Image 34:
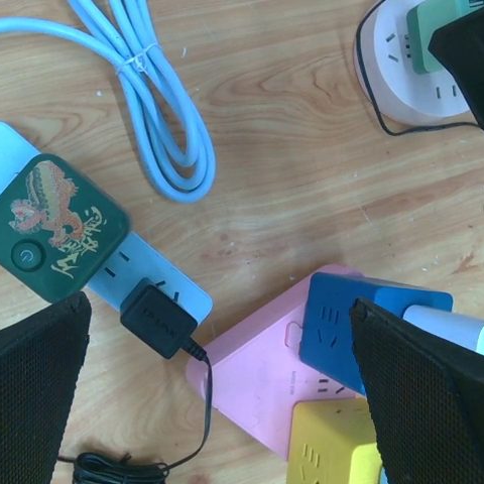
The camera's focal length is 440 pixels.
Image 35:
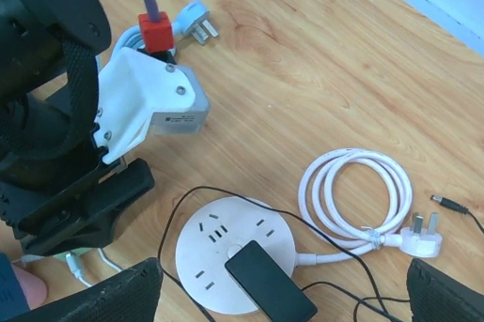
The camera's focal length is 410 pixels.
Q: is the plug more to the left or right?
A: right
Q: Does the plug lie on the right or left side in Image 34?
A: left
